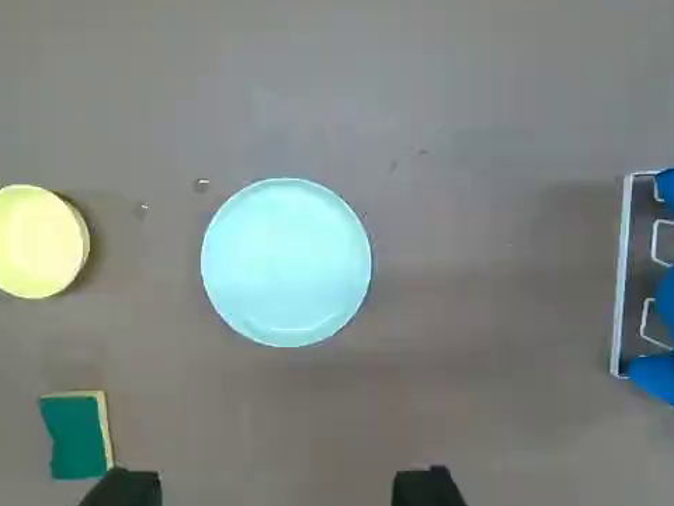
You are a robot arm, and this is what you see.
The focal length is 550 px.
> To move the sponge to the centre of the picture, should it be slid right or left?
Right
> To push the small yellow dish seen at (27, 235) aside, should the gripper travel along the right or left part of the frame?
Left
